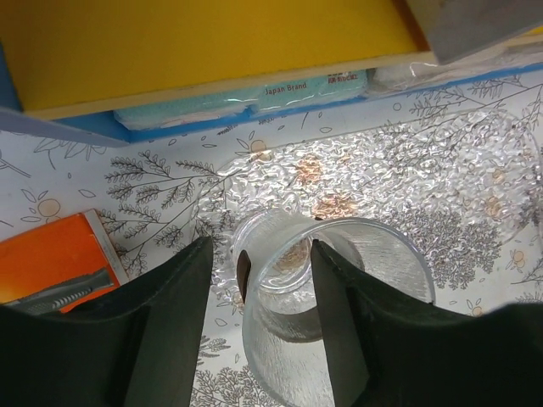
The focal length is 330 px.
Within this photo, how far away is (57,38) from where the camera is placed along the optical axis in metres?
0.073

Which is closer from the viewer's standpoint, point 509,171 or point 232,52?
point 232,52

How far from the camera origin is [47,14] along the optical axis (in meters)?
0.072

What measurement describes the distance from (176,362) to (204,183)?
14.4 centimetres

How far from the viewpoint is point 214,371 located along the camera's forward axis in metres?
0.244

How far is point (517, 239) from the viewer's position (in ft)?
0.941

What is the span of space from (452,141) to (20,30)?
0.275m

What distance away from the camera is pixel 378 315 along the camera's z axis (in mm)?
67

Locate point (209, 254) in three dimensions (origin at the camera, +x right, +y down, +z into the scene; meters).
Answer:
(-0.024, 0.021, 0.142)

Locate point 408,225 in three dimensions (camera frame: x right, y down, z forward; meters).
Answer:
(0.113, 0.015, 0.261)

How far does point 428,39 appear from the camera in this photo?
0.284 feet

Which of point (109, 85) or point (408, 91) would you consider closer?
point (109, 85)

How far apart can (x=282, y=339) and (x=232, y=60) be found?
0.435ft

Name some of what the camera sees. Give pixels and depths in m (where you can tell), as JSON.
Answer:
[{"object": "see-through cup", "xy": [284, 356]}, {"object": "orange box", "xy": [55, 264], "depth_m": 0.191}]

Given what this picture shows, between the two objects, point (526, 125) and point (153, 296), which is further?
point (526, 125)

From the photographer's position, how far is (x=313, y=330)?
182 mm

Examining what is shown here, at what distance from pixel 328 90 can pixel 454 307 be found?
0.714 feet

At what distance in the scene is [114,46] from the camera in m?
0.076
